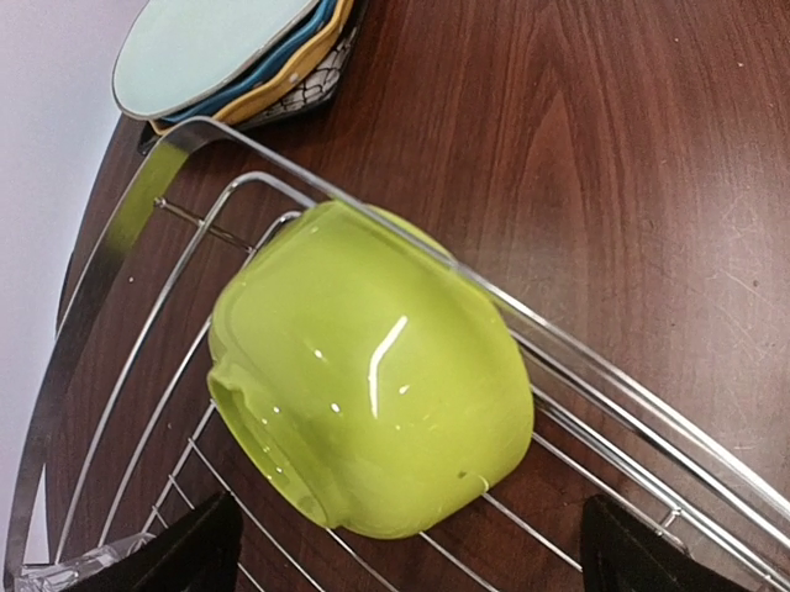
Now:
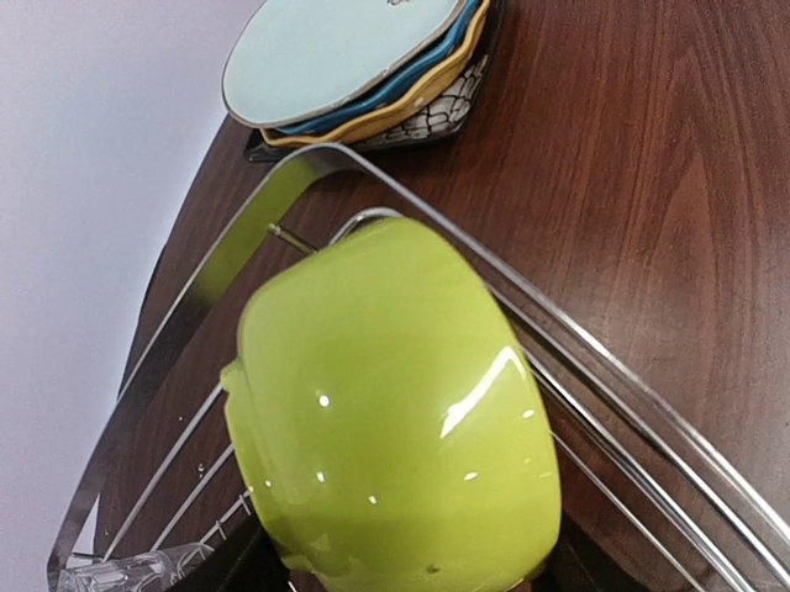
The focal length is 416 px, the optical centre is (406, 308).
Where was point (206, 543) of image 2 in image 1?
[148, 531]
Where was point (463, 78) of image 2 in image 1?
[335, 51]
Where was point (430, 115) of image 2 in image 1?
[306, 89]
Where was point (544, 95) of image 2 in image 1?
[412, 58]
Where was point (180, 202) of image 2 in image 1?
[83, 208]
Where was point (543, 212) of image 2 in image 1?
[414, 162]
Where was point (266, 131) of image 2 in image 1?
[155, 122]
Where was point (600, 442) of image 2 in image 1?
hidden
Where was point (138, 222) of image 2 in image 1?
[45, 232]
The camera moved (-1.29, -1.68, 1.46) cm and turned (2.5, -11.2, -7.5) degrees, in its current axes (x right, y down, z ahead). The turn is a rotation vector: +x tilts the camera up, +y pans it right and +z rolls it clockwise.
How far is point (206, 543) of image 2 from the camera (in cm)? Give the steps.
Same point in image 1: (148, 531)
Lens distortion: too large to triangulate
Depth ≈ 21.2 cm
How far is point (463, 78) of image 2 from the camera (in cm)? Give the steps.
Same point in image 1: (335, 51)
Lens distortion: too large to triangulate
Depth ≈ 21.4 cm
